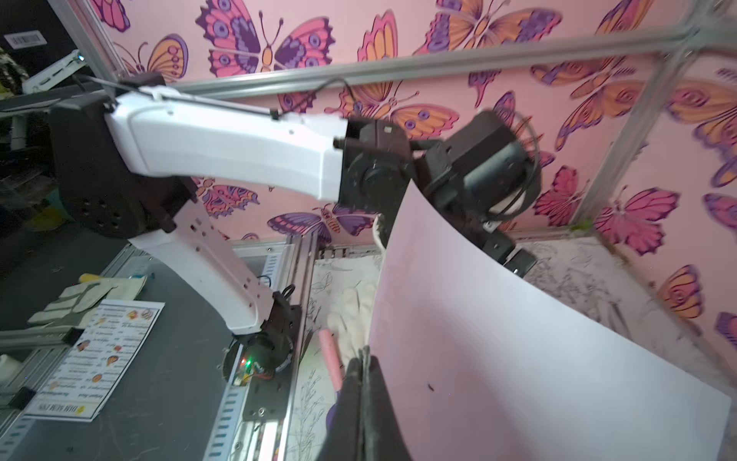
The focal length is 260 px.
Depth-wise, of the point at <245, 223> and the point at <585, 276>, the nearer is the point at <585, 276>.
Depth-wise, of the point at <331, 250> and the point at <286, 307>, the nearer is the point at <286, 307>.
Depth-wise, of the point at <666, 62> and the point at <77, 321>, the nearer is the point at <666, 62>.
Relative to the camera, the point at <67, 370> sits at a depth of 0.515 m.
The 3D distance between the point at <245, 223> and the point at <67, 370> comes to 0.431 m.
